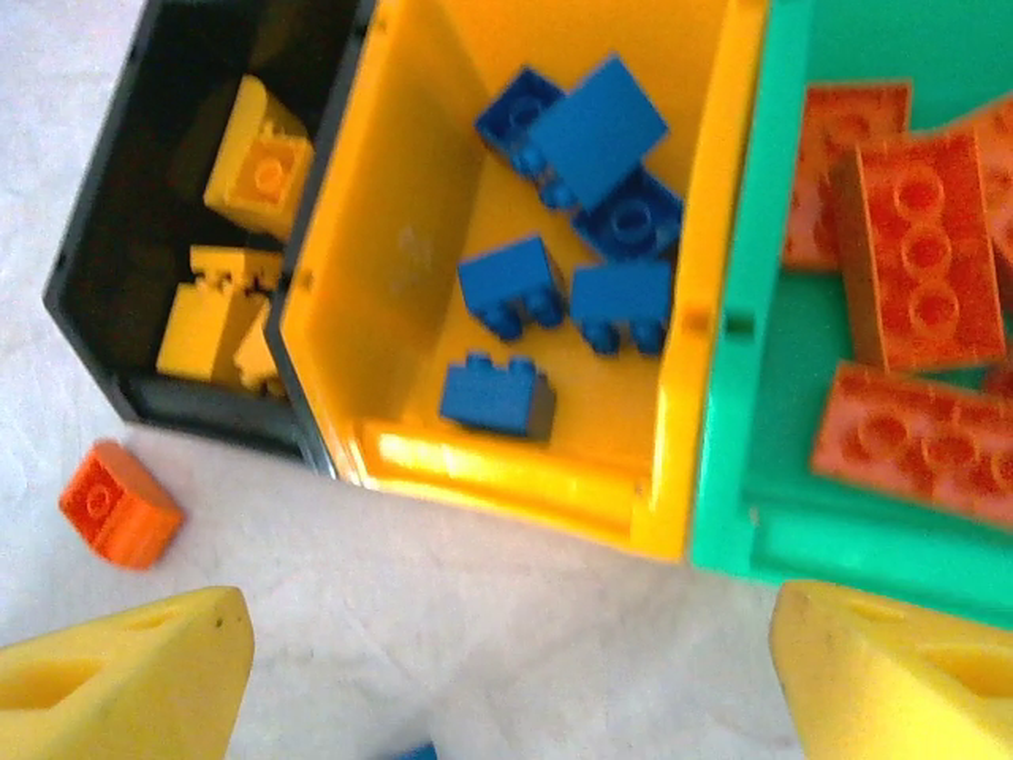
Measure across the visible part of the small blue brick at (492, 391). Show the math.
Real size: about 3.9 cm
Opposite edges: (446, 383), (555, 403)
Size in the image = sqrt((555 - 446)^2 + (403 - 383)^2) = 111 px
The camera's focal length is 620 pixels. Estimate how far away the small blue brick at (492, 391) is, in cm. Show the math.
Depth = focal length * real size / size in the image = 620 * 3.9 / 111 = 21.8 cm
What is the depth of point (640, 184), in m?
0.213
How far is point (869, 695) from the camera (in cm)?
7.0
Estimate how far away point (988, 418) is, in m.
0.164
